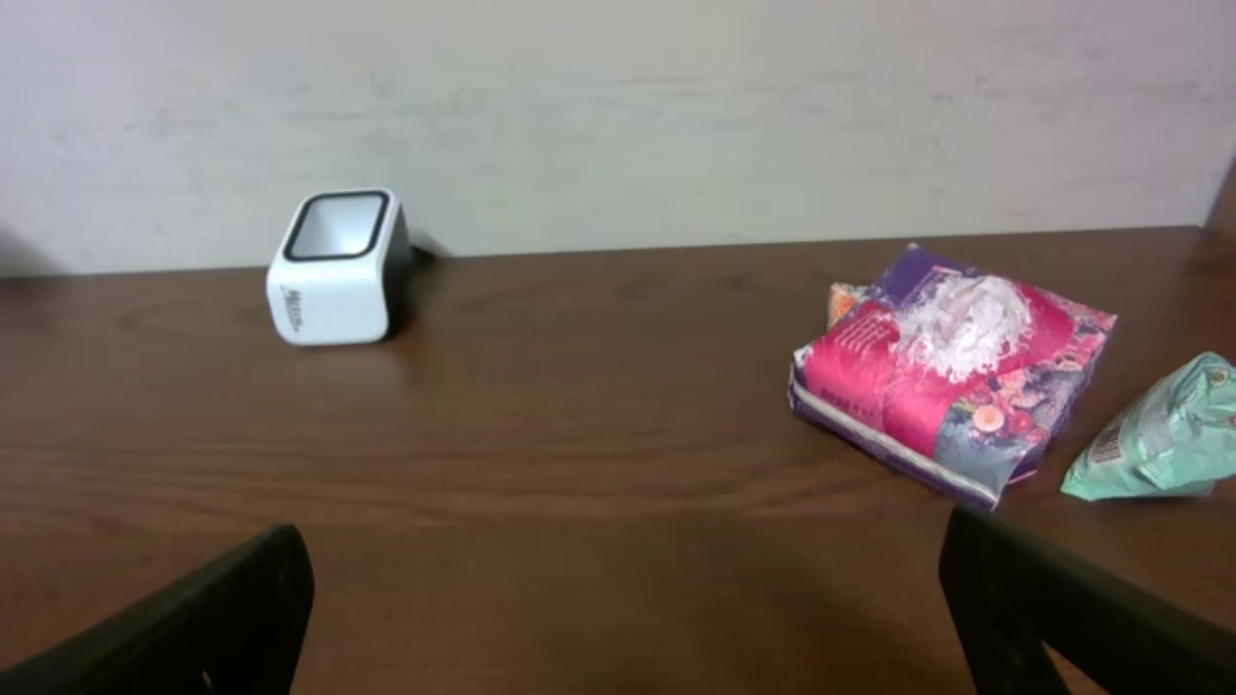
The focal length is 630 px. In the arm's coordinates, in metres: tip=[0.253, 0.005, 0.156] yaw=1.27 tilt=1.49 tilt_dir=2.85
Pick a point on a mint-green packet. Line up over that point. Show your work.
Mint-green packet: pixel (1161, 452)
Where the gripper would land: below the picture
Error right in the picture ≈ 0.248 m
Error up in the picture ≈ 0.165 m
Picture right, in the arm's axes = (cos(yaw), sin(yaw)) = (cos(1.27), sin(1.27)) = (0.296, 0.955)
Picture up, in the arm's axes = (-sin(yaw), cos(yaw)) = (-0.955, 0.296)
Move = error right · picture right + error up · picture up = 0.248 · (0.296, 0.955) + 0.165 · (-0.955, 0.296) = (-0.084, 0.286) m
Target = tip + move = (0.253, 0.005) + (-0.084, 0.286) = (0.169, 0.291) m
Distance to move = √((-0.084)² + 0.286²) = 0.298 m
Lined up before moving (within 0.02 m)? 0.298 ≥ 0.02, so no
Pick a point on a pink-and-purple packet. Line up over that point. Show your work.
Pink-and-purple packet: pixel (941, 377)
Where the gripper would land: below the picture
Error right in the picture ≈ 0.156 m
Error up in the picture ≈ 0.198 m
Picture right, in the arm's axes = (cos(yaw), sin(yaw)) = (cos(1.27), sin(1.27)) = (0.296, 0.955)
Picture up, in the arm's axes = (-sin(yaw), cos(yaw)) = (-0.955, 0.296)
Move = error right · picture right + error up · picture up = 0.156 · (0.296, 0.955) + 0.198 · (-0.955, 0.296) = (-0.143, 0.208) m
Target = tip + move = (0.253, 0.005) + (-0.143, 0.208) = (0.110, 0.213) m
Distance to move = √((-0.143)² + 0.208²) = 0.252 m
Lined up before moving (within 0.02 m)? 0.252 ≥ 0.02, so no
